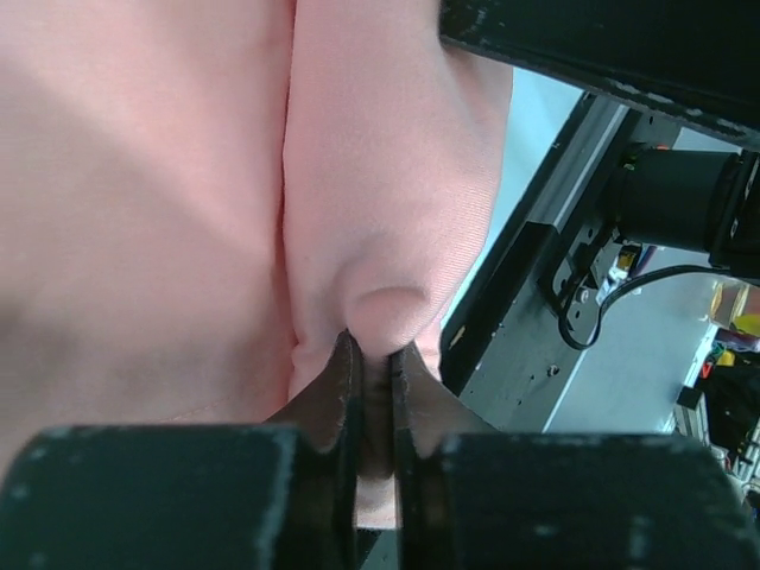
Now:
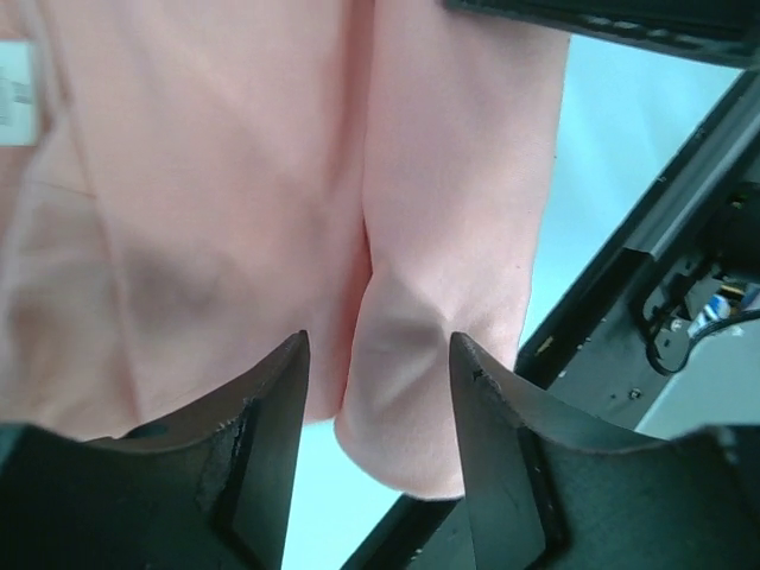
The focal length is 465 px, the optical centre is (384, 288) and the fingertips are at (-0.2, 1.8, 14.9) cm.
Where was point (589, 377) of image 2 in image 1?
[507, 362]
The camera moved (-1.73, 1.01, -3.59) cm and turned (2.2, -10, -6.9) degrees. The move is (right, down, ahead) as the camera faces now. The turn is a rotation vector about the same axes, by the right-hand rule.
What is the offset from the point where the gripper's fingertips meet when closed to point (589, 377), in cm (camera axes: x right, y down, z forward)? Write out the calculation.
Match in image 1: (507, 362)
Lens distortion: small
Without the rotation = (507, 362) rotated by (-2.2, 10, 6.9) degrees = (588, 406)
Disparity in y = 406 - 377 = 29 px
Pixels from centre = 406 - 288 = 118 px
Depth = (focal length · move down - pixels from centre · move ahead) / disparity = (465 · 1.01 - 118 · (-3.59)) / 29 = (469.65 - (-423.62)) / 29 = 893.27 / 29 = 30.8 cm
Right of the camera = (x - centre x) · depth / focal length = (589 - 384) · 30.8 / 465 = 13.6 cm
Down from the camera = (y - centre y) · depth / focal length = (377 - 288) · 30.8 / 465 = 5.9 cm
Offset = (right, down, depth) - fingertips = (13.6, 5.9, 30.8) - (-0.2, 1.8, 14.9) = (13.8, 4.1, 15.9) cm
Between the fingers? no
